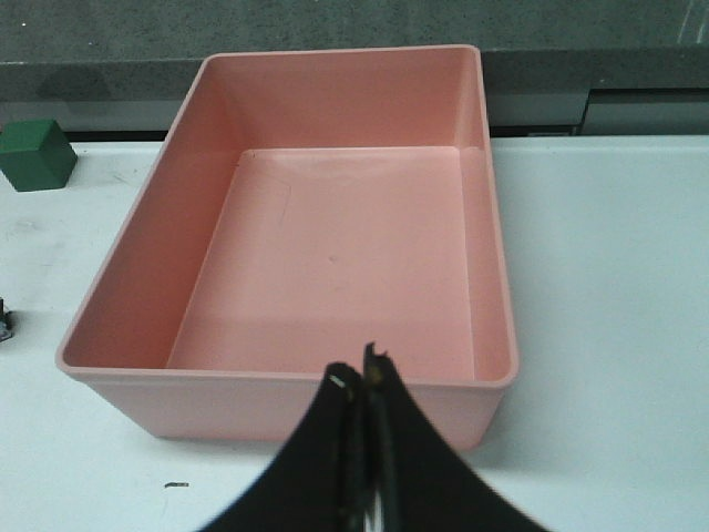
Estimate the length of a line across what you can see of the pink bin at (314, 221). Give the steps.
Physical span ≈ 23.5 cm
Edge pixels: (113, 247), (502, 247)
Span in pixels = 502 - 113 = 389 px
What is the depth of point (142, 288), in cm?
36.5
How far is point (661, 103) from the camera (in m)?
0.504
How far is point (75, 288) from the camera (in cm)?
45.5
